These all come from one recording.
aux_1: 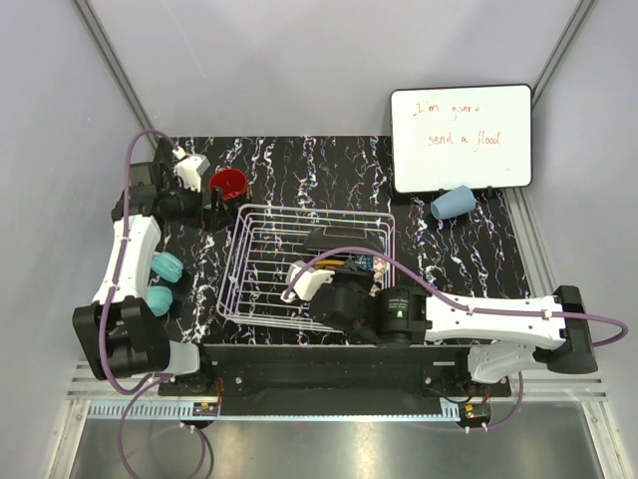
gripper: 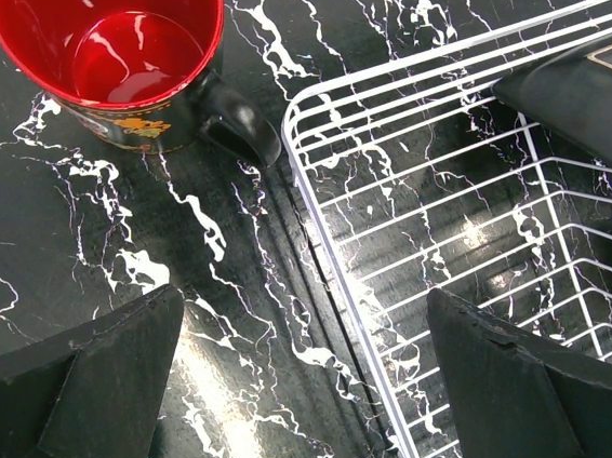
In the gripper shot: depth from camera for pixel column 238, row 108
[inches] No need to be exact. approximately 9 inches
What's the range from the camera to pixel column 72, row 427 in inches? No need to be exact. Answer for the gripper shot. approximately 3 inches
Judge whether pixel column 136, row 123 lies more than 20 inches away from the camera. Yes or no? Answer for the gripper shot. no
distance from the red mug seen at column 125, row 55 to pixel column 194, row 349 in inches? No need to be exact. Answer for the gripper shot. approximately 8 inches
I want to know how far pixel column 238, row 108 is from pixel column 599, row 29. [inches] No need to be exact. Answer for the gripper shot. approximately 15 inches
